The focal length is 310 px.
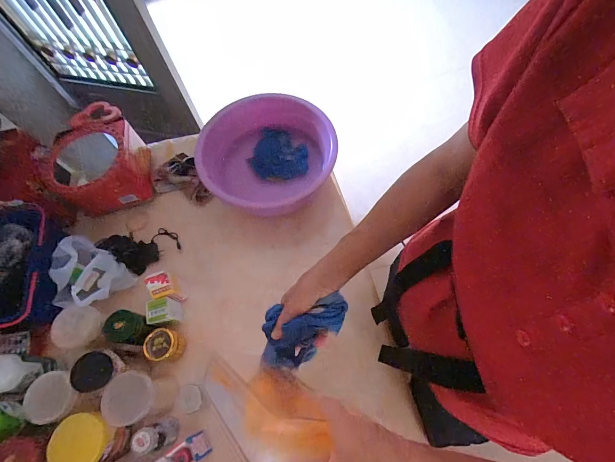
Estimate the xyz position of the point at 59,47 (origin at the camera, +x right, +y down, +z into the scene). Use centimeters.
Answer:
(-76.6, -56.8, 96.8)

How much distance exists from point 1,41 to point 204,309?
1.078m

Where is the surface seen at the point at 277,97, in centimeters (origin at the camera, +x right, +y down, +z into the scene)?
(-7.5, -34.0, 79.8)

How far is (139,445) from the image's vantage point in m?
0.530

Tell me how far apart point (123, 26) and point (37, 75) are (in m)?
0.478

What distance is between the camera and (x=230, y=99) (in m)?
2.590

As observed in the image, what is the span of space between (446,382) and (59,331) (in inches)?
25.90

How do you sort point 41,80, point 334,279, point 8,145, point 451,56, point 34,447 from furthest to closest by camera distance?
point 41,80 → point 451,56 → point 8,145 → point 34,447 → point 334,279

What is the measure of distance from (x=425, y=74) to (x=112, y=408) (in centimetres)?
113.7

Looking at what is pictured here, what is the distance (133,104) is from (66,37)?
0.273 metres

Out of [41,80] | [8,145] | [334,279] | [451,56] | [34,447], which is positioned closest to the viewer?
[334,279]

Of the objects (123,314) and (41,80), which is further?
(41,80)

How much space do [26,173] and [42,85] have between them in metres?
0.686

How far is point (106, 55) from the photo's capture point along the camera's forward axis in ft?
3.188

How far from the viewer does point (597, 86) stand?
200mm

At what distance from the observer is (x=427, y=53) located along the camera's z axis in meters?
0.879

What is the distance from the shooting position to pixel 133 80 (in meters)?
1.054

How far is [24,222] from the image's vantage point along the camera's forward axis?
69.1 centimetres

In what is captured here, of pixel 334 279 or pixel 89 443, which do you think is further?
pixel 89 443

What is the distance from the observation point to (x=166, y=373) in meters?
0.649

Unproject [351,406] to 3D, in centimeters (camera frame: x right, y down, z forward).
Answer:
(8.9, 35.4, 63.4)

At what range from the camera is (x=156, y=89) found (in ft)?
3.567

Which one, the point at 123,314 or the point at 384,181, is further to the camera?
the point at 384,181
